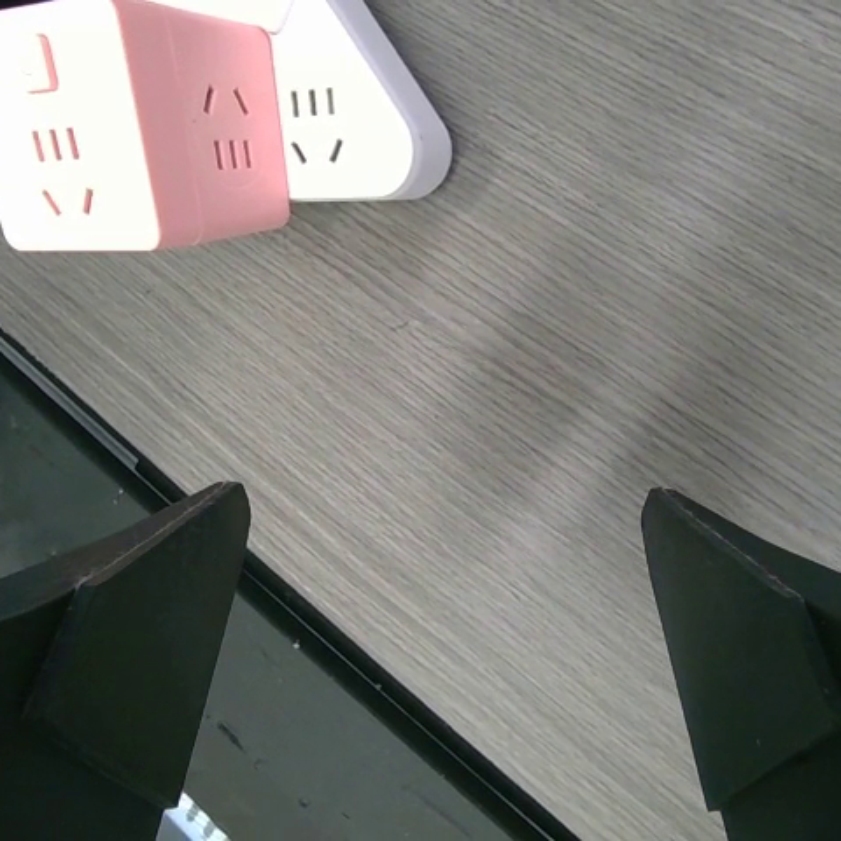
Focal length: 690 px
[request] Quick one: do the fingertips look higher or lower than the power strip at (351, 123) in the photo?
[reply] Lower
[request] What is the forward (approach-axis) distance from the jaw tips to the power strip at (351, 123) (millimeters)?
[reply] 120 millimeters
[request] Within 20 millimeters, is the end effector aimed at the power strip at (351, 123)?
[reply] No
